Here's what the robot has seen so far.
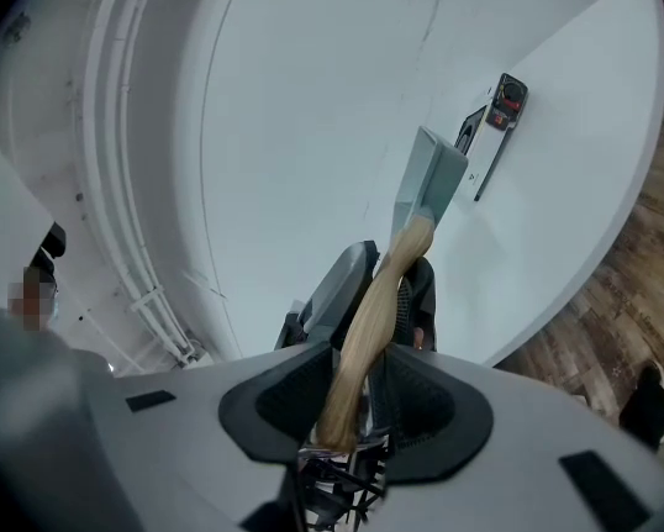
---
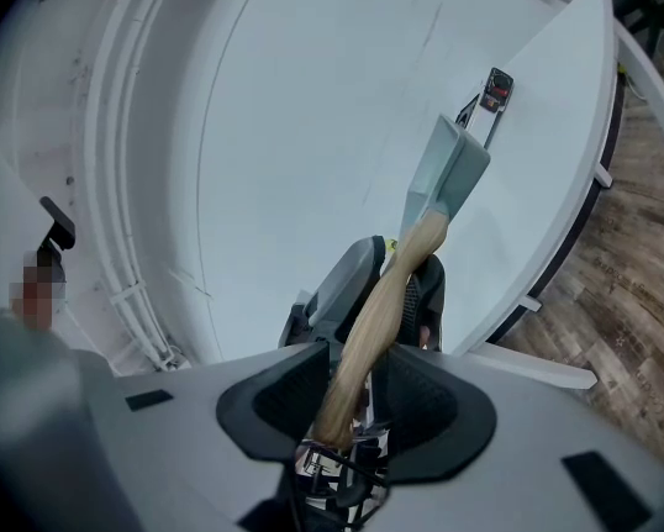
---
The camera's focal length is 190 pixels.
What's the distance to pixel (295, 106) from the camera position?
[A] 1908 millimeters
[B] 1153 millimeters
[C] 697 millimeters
[C]
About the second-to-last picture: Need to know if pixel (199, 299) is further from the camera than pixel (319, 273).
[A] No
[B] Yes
[B]
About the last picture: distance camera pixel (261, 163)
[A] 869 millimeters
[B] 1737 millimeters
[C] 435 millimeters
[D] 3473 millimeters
[A]
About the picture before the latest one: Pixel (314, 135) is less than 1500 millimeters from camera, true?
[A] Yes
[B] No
[A]
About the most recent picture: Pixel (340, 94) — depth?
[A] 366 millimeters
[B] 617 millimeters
[B]
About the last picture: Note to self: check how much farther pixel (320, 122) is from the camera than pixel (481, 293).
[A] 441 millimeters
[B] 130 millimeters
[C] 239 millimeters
[A]
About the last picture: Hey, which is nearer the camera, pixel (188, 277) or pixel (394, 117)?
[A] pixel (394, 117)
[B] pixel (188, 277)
[A]
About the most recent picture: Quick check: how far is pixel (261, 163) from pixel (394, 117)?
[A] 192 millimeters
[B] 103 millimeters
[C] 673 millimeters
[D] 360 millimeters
[C]
